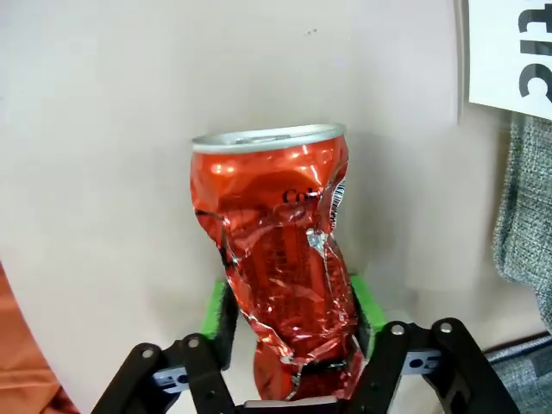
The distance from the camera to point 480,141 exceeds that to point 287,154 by 3.5 centimeters.
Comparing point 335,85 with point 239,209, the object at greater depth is point 335,85.
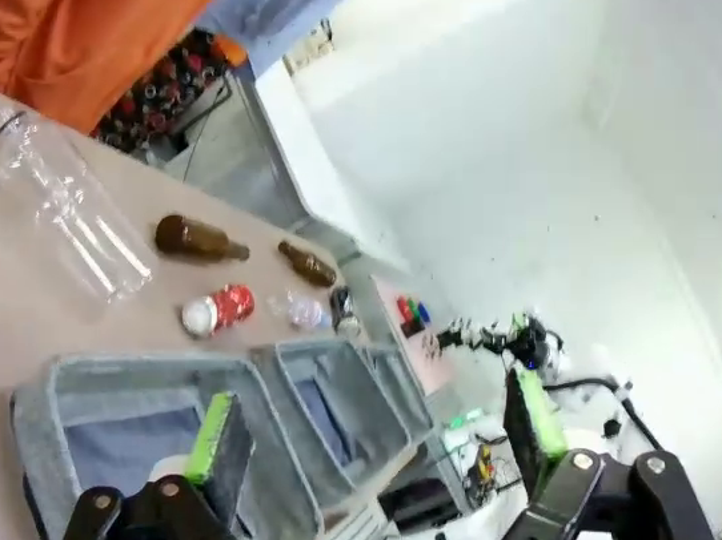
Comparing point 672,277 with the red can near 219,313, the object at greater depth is point 672,277.
